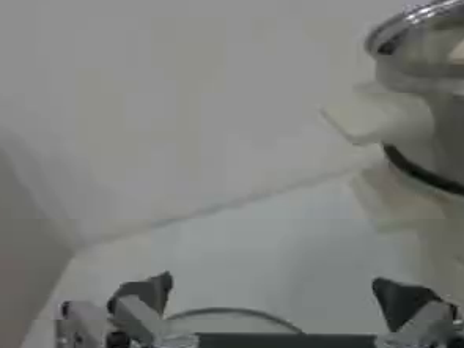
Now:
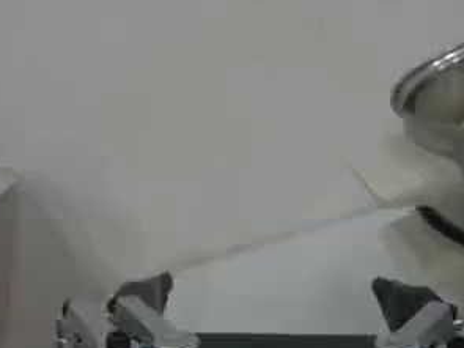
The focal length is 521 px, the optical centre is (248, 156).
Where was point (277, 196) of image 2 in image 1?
[248, 157]
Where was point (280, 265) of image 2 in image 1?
[249, 224]
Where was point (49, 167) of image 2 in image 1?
[15, 123]
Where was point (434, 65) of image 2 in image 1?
[409, 18]
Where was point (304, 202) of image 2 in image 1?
[274, 164]
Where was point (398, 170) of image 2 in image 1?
[369, 111]
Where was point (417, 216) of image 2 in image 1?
[385, 160]
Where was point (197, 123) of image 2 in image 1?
[169, 81]
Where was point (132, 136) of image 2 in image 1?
[102, 92]
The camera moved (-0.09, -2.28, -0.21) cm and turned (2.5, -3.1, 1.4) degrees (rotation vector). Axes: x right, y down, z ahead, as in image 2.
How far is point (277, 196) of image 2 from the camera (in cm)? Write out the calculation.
Match in image 1: (248, 157)
Lens distortion: small
Corrected for the turn = (248, 157) rotated by (-2.5, 3.1, -1.4) degrees = (277, 179)
Parallax in y = 179 - 196 = -17 px
Pixels from centre = 179 - 156 = 23 px
Depth = (focal length · move down - pixels from centre · move ahead) / parallax = (521 · (-2.28) - 23 · (-0.21)) / (-17) = (-1187.88 - (-4.83)) / (-17) = -1183.05 / (-17) = 69.6 cm
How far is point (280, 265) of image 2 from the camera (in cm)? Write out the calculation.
Match in image 1: (249, 224)
Lens distortion: small
Corrected for the turn = (249, 224) rotated by (-2.5, 3.1, -1.4) degrees = (279, 247)
Parallax in y = 247 - 265 = -18 px
Pixels from centre = 247 - 156 = 91 px
Depth = (focal length · move down - pixels from centre · move ahead) / parallax = (521 · (-2.28) - 91 · (-0.21)) / (-18) = (-1187.88 - (-19.11)) / (-18) = -1168.77 / (-18) = 64.9 cm
